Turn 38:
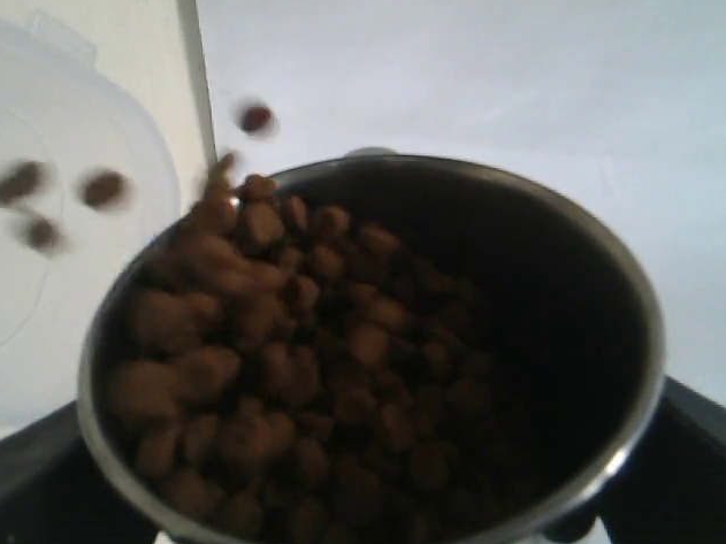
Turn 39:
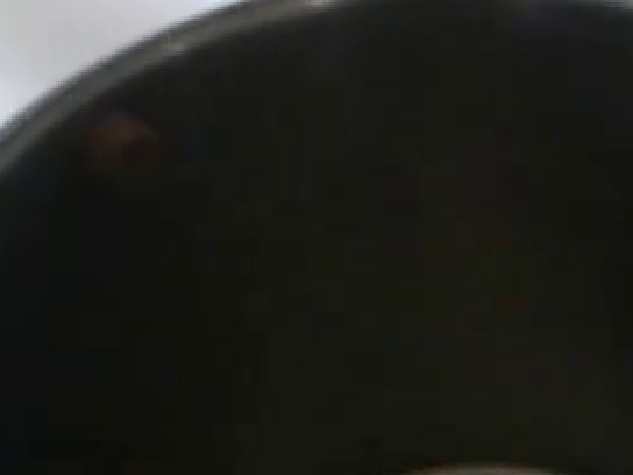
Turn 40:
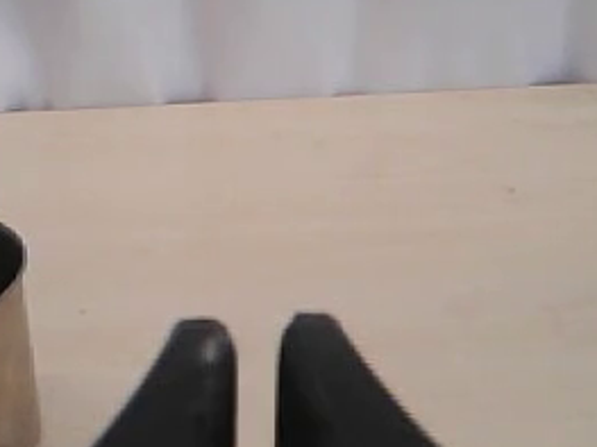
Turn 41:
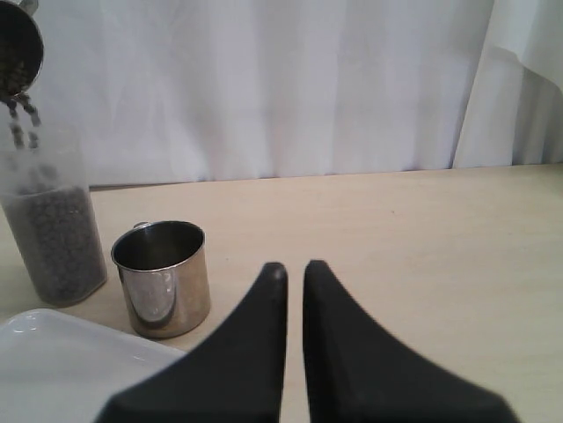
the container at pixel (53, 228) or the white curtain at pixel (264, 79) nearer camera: container
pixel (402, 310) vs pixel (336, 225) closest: pixel (402, 310)
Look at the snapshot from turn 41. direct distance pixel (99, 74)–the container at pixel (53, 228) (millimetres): 312
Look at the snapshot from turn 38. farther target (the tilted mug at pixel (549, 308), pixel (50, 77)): pixel (50, 77)
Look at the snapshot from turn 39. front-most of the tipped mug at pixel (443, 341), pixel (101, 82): pixel (101, 82)
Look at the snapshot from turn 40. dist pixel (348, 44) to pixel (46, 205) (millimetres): 230
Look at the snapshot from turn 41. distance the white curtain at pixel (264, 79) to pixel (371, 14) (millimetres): 177
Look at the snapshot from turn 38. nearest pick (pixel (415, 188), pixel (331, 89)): pixel (415, 188)
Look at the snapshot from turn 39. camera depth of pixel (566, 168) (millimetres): 114
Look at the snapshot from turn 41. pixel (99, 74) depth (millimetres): 637
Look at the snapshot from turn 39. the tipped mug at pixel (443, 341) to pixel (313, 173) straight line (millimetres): 28
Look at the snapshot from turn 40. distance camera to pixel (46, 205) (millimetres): 601
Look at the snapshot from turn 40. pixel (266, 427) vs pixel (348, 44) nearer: pixel (266, 427)
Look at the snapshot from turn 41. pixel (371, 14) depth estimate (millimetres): 619
